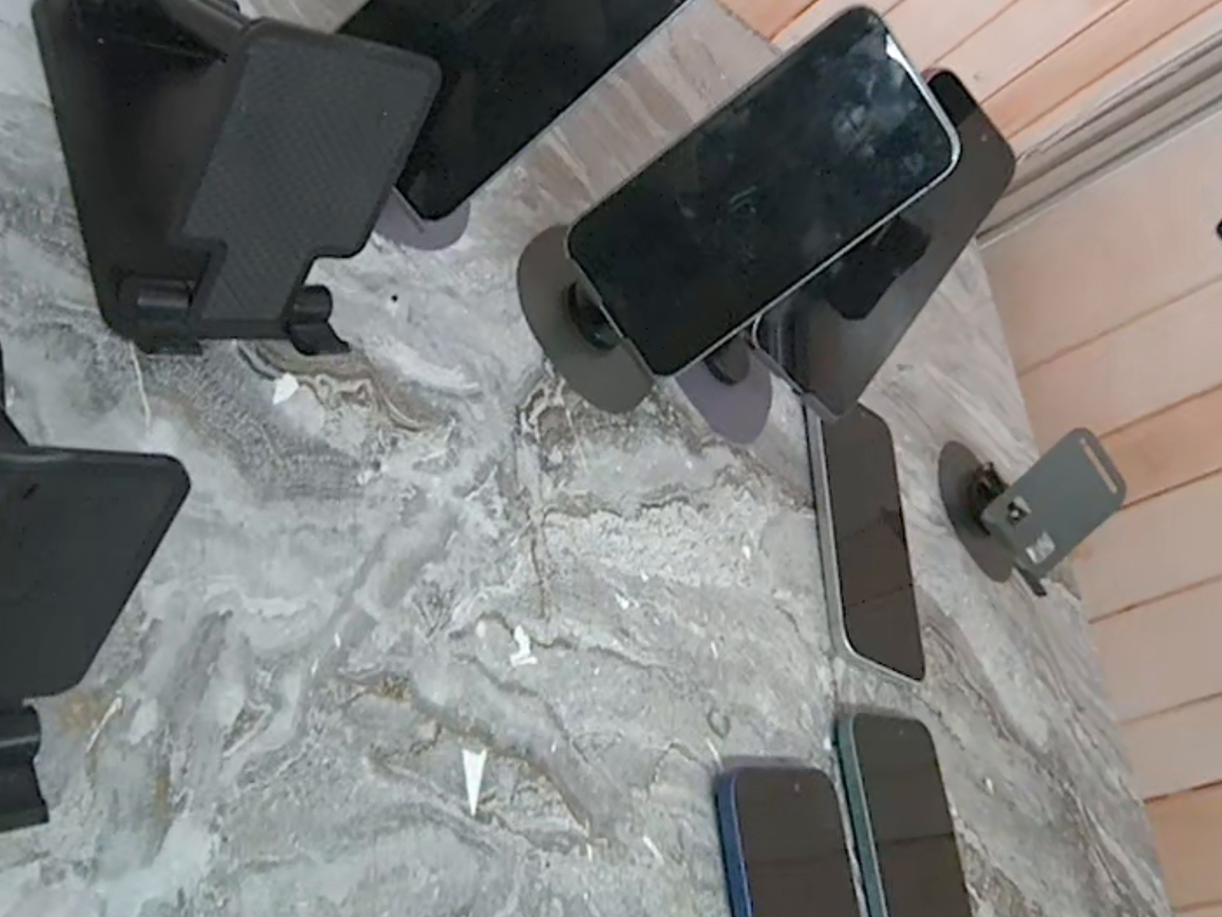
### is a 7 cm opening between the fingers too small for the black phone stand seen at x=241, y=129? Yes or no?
yes

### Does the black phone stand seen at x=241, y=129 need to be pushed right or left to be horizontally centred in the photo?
right

